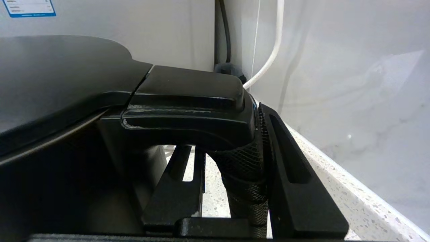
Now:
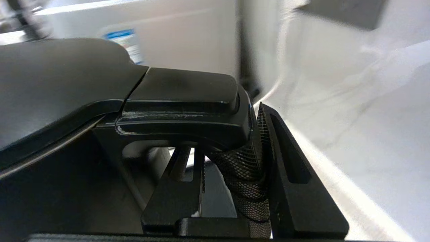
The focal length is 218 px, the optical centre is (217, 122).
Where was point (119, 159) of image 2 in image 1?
on the gripper
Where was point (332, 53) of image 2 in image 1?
out of view
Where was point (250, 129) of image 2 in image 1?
on the gripper
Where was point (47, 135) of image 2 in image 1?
on the gripper
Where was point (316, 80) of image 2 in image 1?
[336, 40]
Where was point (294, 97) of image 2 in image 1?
[294, 79]
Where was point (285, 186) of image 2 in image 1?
on the gripper
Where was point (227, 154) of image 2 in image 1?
on the gripper
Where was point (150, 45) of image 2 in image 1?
out of view
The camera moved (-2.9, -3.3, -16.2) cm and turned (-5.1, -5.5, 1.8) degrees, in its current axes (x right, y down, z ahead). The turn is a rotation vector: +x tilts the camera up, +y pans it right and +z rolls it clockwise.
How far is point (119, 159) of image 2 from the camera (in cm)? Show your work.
In image 1: it moves with the camera, so can't triangulate
Estimated depth: about 9.4 cm
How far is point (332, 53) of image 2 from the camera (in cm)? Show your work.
In image 1: out of view, so can't triangulate
Estimated depth: about 30.9 cm
